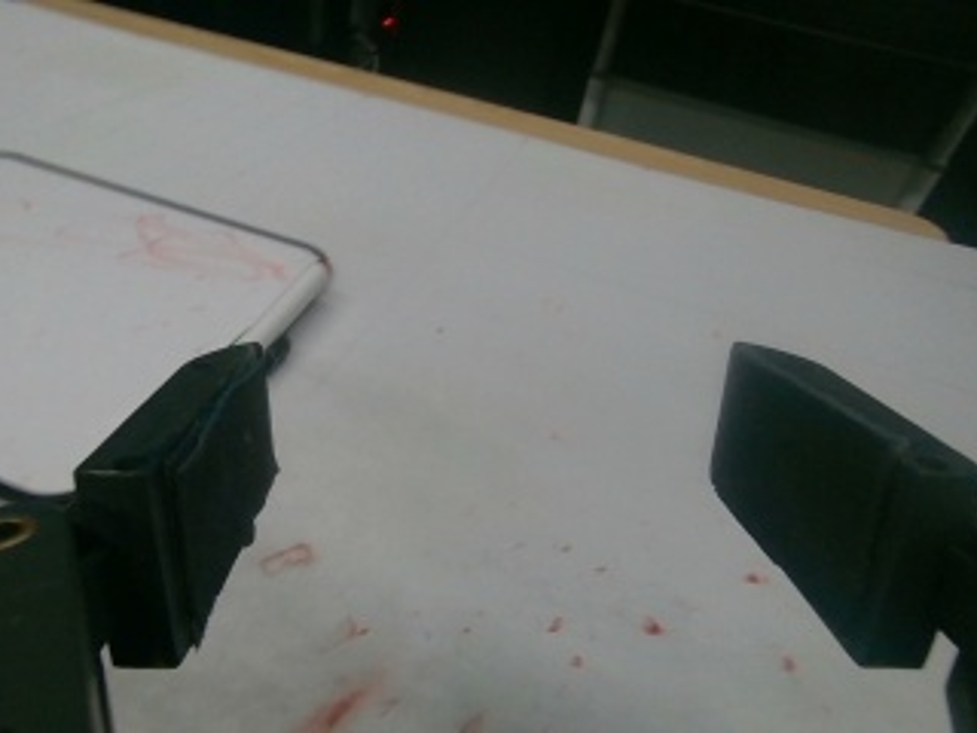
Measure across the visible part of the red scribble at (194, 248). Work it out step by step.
Actual size ≈ 7.1 cm
Edge pixels: (137, 235), (286, 270)
Size in pixels = √((286 − 137)² + (270 − 235)²) = 153 px
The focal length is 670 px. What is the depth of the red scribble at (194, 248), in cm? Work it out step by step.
Depth = focal length × actual size ÷ size in pixels = 670 × 7.1 ÷ 153 = 31.1 cm
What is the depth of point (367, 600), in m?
0.18
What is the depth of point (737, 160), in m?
1.54
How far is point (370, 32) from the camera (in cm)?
186.0
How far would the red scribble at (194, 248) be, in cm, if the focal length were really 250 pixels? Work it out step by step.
Depth = focal length × actual size ÷ size in pixels = 250 × 7.1 ÷ 153 = 11.6 cm
